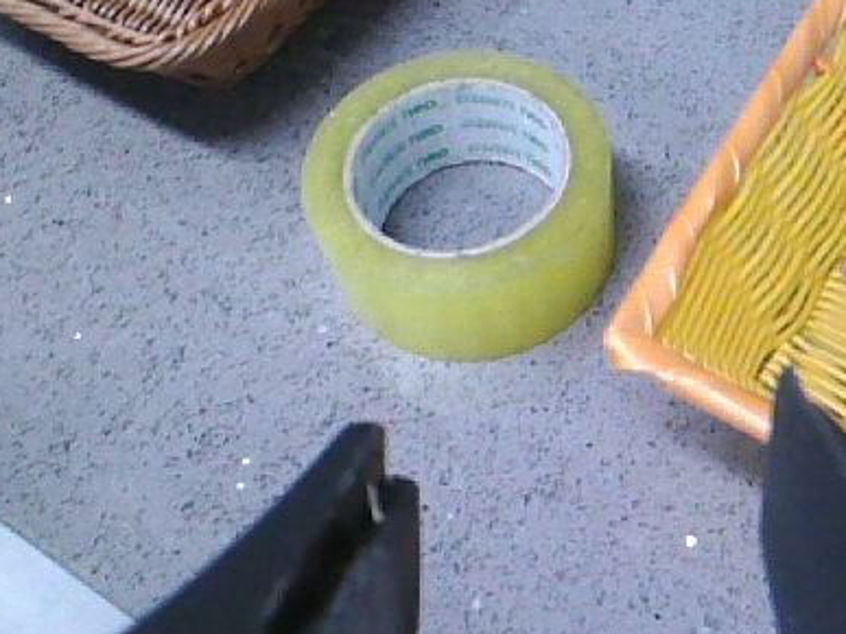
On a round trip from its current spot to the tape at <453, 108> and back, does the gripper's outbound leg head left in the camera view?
yes
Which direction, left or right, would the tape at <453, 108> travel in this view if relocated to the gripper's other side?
right
